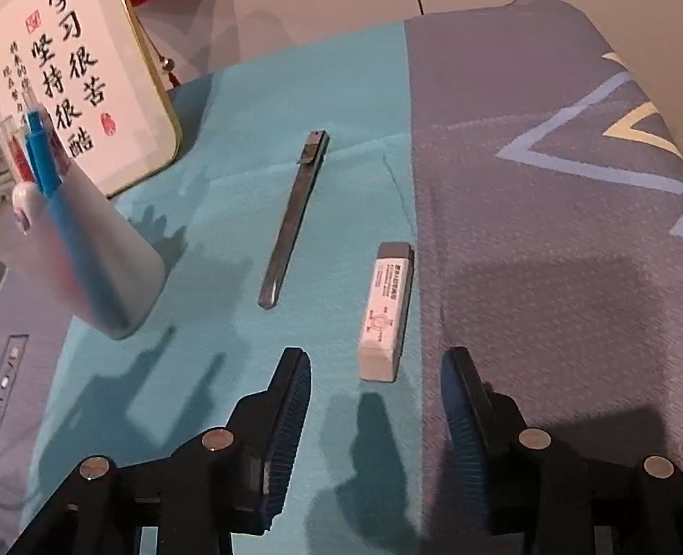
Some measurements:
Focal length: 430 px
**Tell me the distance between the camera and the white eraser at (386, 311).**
180 millimetres

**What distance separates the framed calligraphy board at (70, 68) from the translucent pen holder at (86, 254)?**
206 millimetres

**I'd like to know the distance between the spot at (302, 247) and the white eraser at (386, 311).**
71 millimetres

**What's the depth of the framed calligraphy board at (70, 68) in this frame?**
279 millimetres

